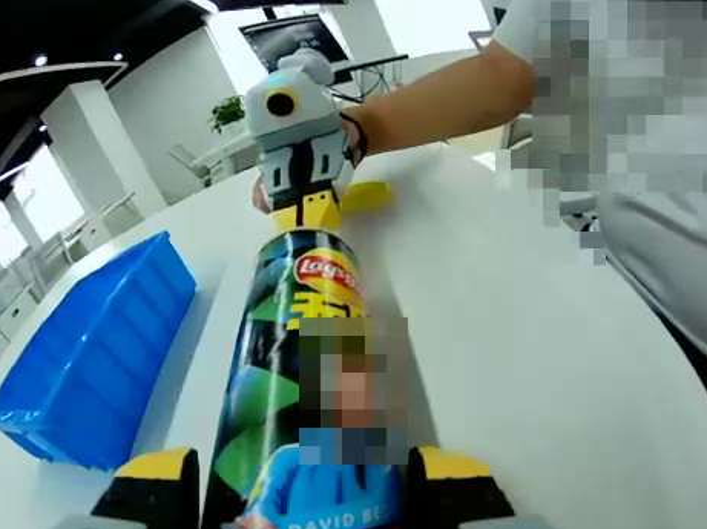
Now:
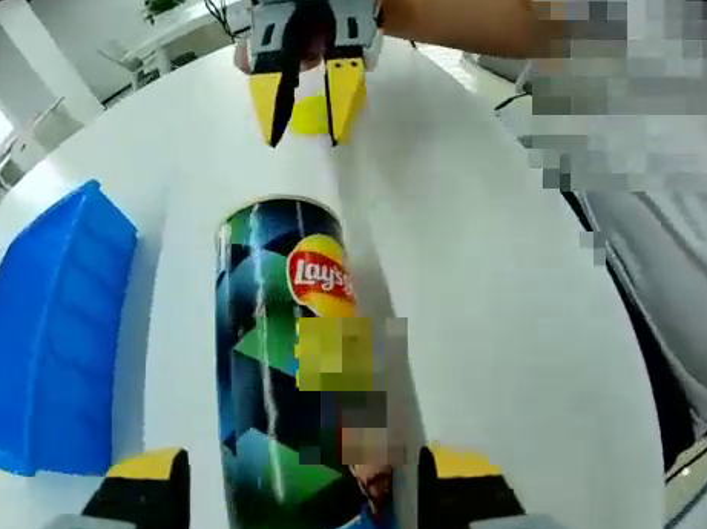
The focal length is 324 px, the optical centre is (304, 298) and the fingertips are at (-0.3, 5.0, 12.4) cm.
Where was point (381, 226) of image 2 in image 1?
[398, 268]
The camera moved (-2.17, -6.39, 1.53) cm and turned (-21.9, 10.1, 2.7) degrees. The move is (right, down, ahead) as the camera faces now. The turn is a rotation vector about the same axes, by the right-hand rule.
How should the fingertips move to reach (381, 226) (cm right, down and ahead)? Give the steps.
In image 1: (398, 268)
Lens distortion: small
Corrected for the turn = (398, 268) rotated by (21.9, -10.1, -2.7) degrees = (341, 131)
Parallax in y = 131 - 226 = -95 px
Pixels from centre = 131 - 298 = -167 px
Depth = (focal length * move down - pixels from centre * move ahead) / parallax = (324 * (-6.39) - (-167) * 1.53) / (-95) = (-2070.36 - (-255.51)) / (-95) = -1814.85 / (-95) = 19.1 cm
Right of the camera ~ 4.7 cm
Down from the camera ~ -4.4 cm
From the fingertips = (right, down, depth) - fingertips = (4.7, -4.4, 19.1) - (-0.3, 5.0, 12.4) = (5.0, -9.4, 6.7) cm
Between the fingers? no
